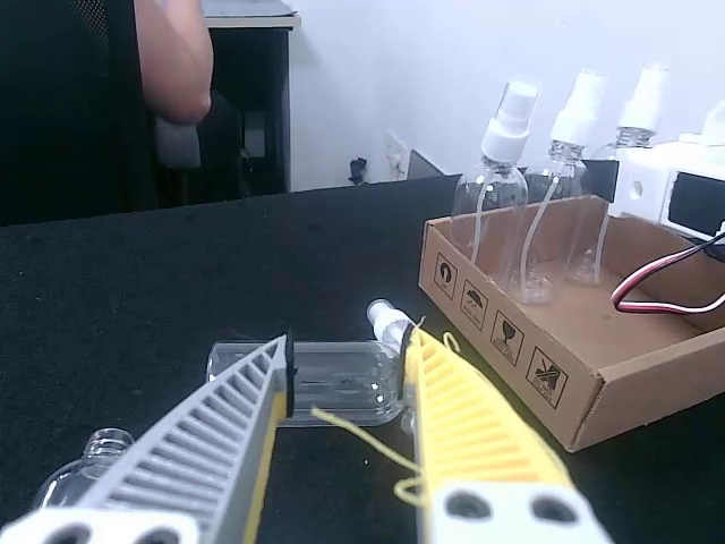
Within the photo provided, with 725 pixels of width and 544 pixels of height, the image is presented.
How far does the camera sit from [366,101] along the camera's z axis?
1631 mm

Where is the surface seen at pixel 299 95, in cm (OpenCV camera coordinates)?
(-15.4, -53.1, 160.3)

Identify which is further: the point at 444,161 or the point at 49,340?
the point at 444,161

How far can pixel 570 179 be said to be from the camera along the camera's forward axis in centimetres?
31.2

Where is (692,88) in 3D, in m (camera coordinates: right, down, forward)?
(0.458, -0.237, 0.686)

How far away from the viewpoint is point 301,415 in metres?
0.262

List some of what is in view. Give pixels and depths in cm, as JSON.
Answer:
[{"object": "cardboard box", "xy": [589, 391], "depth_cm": 23.4}]

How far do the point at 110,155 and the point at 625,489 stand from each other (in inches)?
24.99

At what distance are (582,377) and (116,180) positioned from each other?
2.001 feet

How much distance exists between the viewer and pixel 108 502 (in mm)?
74

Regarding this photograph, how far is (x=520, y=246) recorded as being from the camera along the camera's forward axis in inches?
12.93

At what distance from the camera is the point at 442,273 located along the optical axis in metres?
0.331

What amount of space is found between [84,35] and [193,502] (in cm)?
61.0

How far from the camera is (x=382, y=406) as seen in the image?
0.267m

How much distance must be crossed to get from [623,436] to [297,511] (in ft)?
0.554

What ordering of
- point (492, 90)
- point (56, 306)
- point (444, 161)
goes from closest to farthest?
point (56, 306) < point (492, 90) < point (444, 161)

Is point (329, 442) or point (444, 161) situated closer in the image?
point (329, 442)

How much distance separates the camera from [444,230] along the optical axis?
33.2cm
